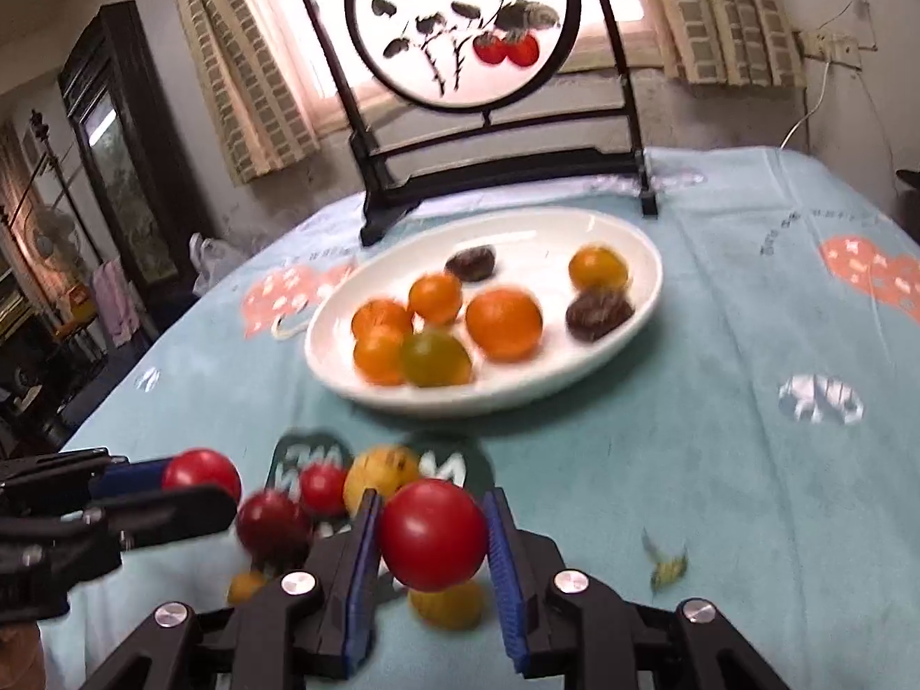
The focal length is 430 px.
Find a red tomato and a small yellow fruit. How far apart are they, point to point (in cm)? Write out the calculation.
Red tomato: pixel (431, 528), depth ≈ 10.4 cm
Small yellow fruit: pixel (384, 468), depth ≈ 19.1 cm
Offset in the image plane ≈ 2.2 cm
Depth offset = 19.1 - 10.4 = 8.7 cm
Distance = √(offset in the image plane² + depth offset²) = √(2.2² + 8.7²) = 9.0 cm
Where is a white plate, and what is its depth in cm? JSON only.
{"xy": [536, 244], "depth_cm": 35.9}
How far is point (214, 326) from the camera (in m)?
0.46
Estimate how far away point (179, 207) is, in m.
1.32
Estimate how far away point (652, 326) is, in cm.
24.6
